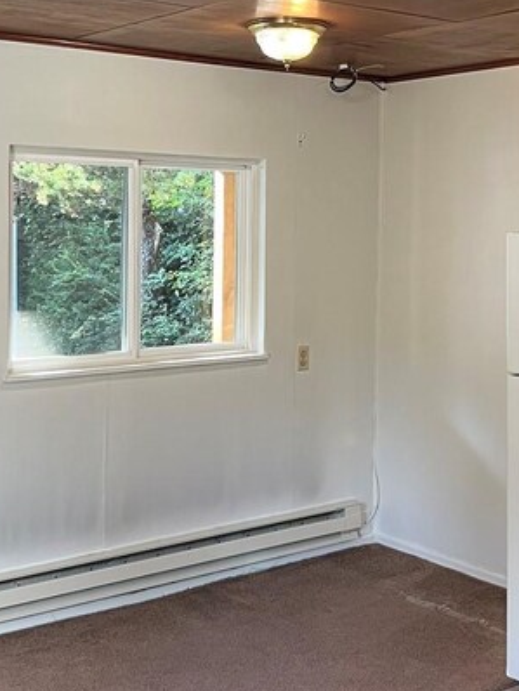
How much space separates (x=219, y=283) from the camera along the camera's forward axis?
16.8 feet

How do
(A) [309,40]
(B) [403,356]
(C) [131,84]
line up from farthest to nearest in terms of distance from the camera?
(B) [403,356], (C) [131,84], (A) [309,40]

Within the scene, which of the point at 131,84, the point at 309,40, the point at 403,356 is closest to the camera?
the point at 309,40

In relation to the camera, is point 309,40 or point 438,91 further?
point 438,91

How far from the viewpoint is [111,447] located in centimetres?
471

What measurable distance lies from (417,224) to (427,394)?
0.82 meters

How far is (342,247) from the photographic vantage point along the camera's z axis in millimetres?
5358

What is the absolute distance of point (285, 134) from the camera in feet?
16.6

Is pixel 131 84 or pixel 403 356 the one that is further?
pixel 403 356

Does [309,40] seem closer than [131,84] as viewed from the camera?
Yes

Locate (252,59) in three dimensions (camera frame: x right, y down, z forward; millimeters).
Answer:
(-32, -1261, 4794)

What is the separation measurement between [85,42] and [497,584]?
2942 mm

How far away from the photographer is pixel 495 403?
4943mm

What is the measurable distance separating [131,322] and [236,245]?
66cm

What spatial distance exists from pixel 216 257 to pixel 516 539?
78.0 inches

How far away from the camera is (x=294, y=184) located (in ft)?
16.9

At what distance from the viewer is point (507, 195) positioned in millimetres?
4780

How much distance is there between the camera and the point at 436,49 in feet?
14.4

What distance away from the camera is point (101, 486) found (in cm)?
471

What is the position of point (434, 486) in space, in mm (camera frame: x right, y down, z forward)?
(840, 670, 5300)

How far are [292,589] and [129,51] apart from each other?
2420 millimetres

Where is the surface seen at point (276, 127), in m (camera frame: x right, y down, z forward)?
(0.08, -1.01, 5.03)

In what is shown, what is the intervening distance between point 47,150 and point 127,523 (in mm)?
1598
